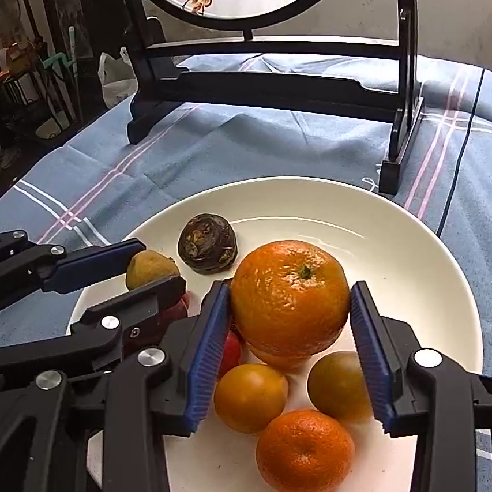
Q1. If a text caption were centered exactly between the dark brown wrinkled fruit at (208, 251) and the greenish-brown round fruit at (338, 385), on which side of the caption would the greenish-brown round fruit at (338, 385) be: left or right?
A1. right

Q2. If you trim the photo inward from its right edge, which gets cut off first, the small mandarin at (304, 453) or the dark brown wrinkled fruit at (208, 251)?
A2. the small mandarin

Q3. Sweeping your eyes across from the left edge, would the greenish-brown round fruit at (338, 385) be seen after or before the midpoint?
A3. after

Q4. If the dark brown wrinkled fruit at (208, 251) were put where the orange-yellow round fruit at (251, 398) is and the orange-yellow round fruit at (251, 398) where the dark brown wrinkled fruit at (208, 251) is, would the orange-yellow round fruit at (251, 398) be moving away from the camera?
A4. yes

